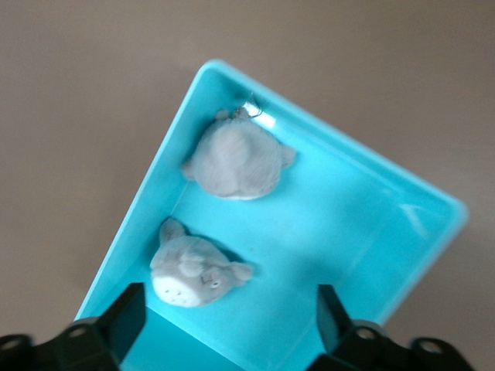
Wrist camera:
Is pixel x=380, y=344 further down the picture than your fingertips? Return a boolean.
True

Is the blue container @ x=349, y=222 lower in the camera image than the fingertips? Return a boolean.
False

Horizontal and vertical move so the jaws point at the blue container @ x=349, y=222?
Right 12.5 centimetres, up 0.8 centimetres

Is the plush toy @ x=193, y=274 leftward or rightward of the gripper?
Left

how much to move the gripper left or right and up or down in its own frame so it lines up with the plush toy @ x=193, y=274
Left 4.7 centimetres, down 3.7 centimetres

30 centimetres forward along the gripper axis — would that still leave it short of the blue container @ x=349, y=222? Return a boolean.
False

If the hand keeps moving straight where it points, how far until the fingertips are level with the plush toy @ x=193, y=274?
13.6 centimetres

